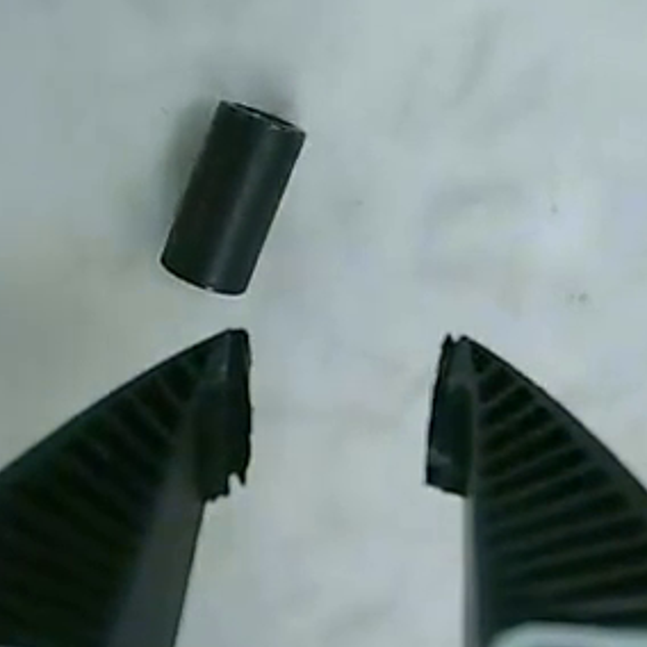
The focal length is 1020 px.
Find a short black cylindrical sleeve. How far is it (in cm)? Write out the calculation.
Pixel: (235, 194)
Opposite edges: (197, 285), (265, 113)
Size in the image = √((265 - 197)² + (285 - 113)²) = 185 px
Real size ≈ 3.5 cm
Distance = focal length · real size / size in the image = 1020 · 3.5 / 185 = 19.3 cm
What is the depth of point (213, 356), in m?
0.125
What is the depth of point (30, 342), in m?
0.210
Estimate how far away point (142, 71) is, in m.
0.201
